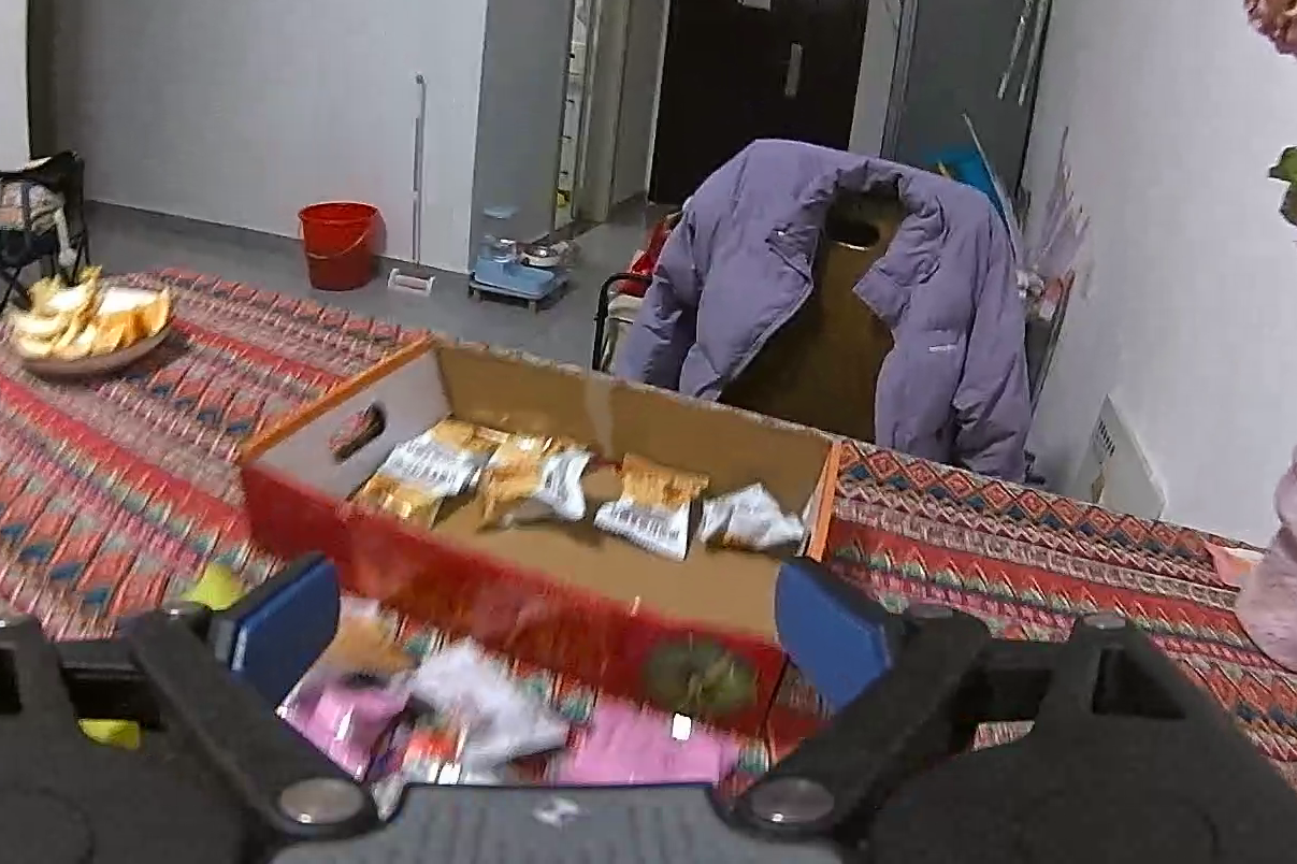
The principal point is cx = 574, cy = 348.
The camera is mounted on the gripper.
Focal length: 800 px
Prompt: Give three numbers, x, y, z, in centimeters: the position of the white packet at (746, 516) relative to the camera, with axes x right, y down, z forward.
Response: (12.0, 8.9, 50.7)

